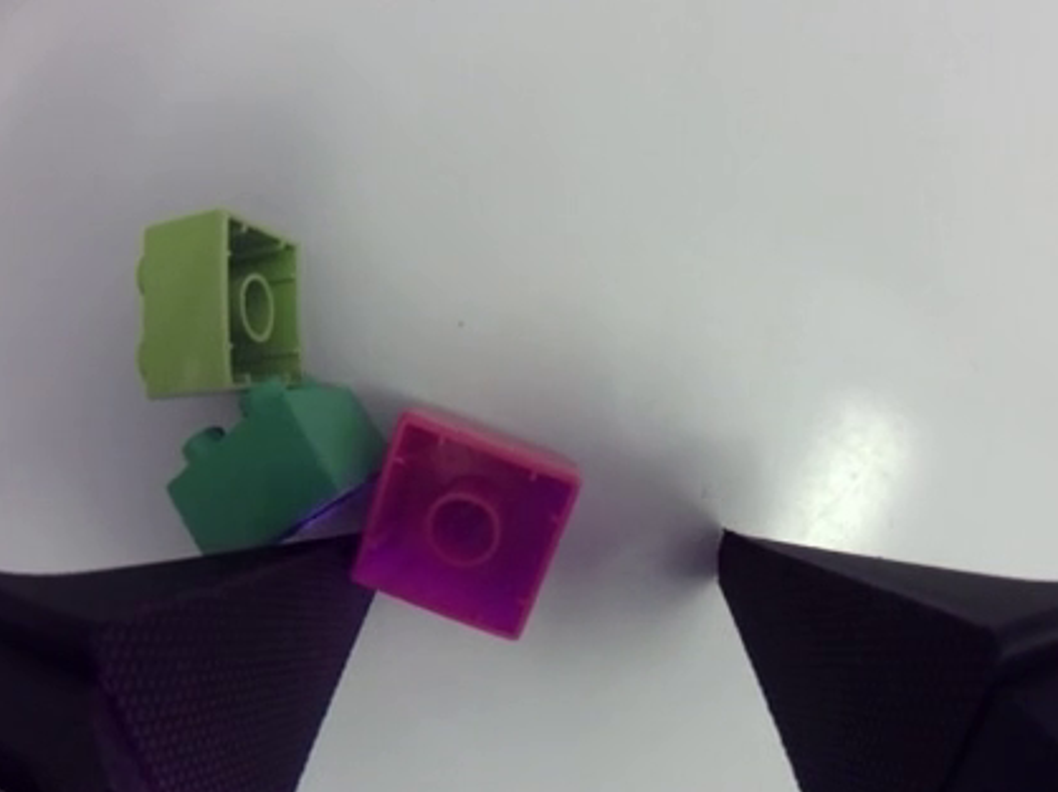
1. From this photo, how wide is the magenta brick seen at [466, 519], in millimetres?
I'd say 32 mm.
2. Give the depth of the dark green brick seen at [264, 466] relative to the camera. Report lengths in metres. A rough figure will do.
Somewhere near 0.08 m.
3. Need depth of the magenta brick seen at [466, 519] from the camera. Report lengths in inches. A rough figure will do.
Estimated at 4 in.
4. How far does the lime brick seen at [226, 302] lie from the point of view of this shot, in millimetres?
About 83 mm.
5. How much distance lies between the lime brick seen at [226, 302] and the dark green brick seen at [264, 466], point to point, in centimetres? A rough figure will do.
~3 cm
